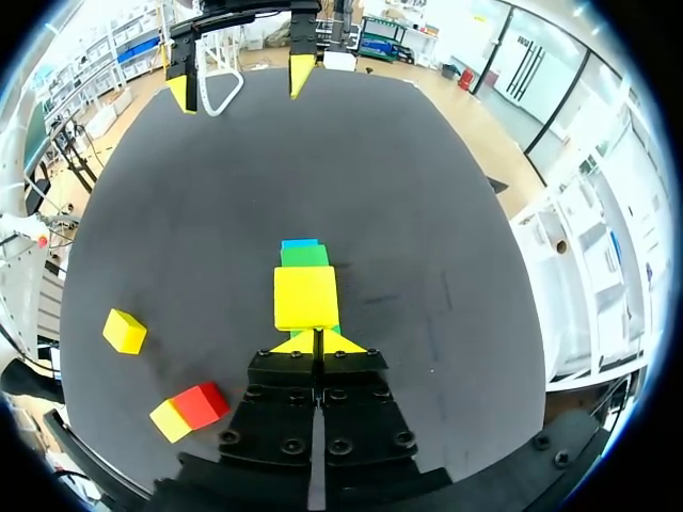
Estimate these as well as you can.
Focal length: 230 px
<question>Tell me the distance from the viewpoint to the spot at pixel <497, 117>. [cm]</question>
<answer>Its depth is about 239.1 centimetres.</answer>
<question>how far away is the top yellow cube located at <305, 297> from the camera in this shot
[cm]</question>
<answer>I'd estimate 10.4 centimetres.</answer>
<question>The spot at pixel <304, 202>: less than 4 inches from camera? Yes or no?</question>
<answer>No</answer>
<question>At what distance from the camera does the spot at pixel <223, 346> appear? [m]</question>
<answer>About 0.161 metres from the camera.</answer>
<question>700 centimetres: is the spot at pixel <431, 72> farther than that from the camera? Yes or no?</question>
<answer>No</answer>
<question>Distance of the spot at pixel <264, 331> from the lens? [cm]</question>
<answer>It's about 17.2 centimetres away.</answer>
